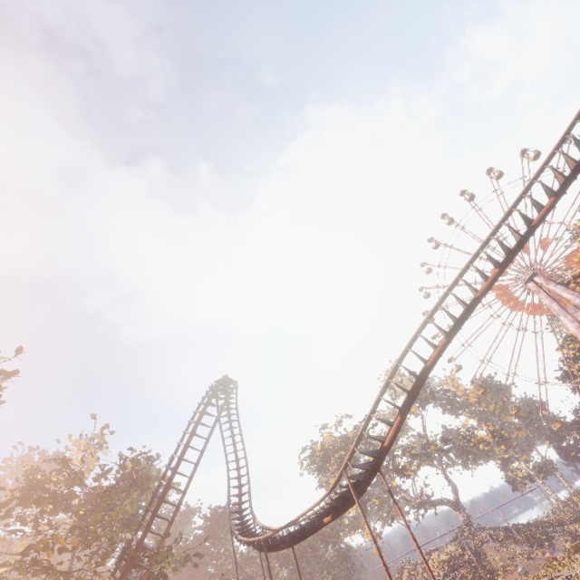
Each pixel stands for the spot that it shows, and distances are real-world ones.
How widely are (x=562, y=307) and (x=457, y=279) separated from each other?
132ft

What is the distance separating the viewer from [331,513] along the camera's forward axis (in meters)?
18.3

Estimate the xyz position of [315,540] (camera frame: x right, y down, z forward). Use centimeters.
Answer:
(600, 5822, 6738)

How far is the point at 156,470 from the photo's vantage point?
27250mm

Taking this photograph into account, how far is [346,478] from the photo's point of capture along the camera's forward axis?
48.8 feet

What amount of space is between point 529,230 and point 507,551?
161 feet

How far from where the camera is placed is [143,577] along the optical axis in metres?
19.2

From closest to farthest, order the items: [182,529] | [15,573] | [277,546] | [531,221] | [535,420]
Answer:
[531,221] < [277,546] < [15,573] < [535,420] < [182,529]

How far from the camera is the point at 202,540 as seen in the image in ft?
205

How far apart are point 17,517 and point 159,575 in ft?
36.1

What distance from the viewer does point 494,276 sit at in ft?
48.7

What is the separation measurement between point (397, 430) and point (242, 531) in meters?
20.5

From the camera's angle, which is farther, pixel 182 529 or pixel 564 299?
pixel 182 529

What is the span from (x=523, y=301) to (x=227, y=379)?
50.1 m

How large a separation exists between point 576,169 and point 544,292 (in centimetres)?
3807

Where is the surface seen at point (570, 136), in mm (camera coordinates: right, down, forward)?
(14070, -7705, 14547)

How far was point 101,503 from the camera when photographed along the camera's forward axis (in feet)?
65.2

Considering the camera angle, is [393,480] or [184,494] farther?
[393,480]

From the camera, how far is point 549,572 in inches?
1166

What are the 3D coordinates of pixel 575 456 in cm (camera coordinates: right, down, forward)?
(5851, 3403, 5934)

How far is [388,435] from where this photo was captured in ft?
47.3

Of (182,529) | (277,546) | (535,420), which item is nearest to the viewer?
(277,546)

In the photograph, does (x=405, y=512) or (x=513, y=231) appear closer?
(x=513, y=231)
